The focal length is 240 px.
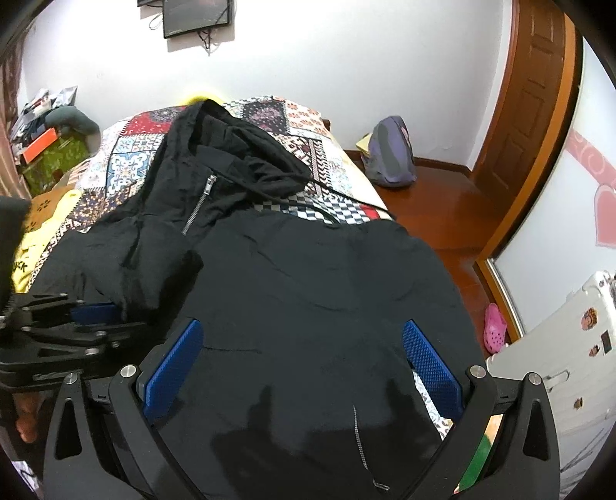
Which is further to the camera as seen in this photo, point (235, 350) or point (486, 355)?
point (486, 355)

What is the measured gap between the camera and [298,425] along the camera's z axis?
0.17 m

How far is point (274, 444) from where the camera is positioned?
0.509 feet

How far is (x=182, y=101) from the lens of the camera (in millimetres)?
1133

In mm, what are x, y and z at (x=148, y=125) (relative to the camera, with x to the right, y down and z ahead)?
(-483, -419, 553)

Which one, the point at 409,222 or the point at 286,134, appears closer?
the point at 286,134

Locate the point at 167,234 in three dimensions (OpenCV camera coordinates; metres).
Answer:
(-0.156, -0.027, 0.247)

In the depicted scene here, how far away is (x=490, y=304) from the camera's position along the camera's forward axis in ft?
2.58

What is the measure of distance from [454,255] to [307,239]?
3.377 feet

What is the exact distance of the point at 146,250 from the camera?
0.734 ft

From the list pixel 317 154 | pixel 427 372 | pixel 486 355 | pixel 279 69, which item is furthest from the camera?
pixel 279 69

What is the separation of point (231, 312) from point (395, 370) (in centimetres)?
18.7

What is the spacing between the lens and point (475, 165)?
4.783 feet

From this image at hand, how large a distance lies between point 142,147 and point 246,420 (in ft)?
2.34

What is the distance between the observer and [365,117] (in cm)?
134.1

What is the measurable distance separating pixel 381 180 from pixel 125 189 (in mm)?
1270

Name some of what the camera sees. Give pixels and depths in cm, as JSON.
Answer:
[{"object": "black zip-front hoodie", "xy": [308, 292], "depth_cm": 27.7}, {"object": "patchwork quilt", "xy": [130, 153], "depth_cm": 50.5}, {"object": "purple backpack", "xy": [391, 157], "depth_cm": 125.6}]

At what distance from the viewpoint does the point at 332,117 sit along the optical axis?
1344mm
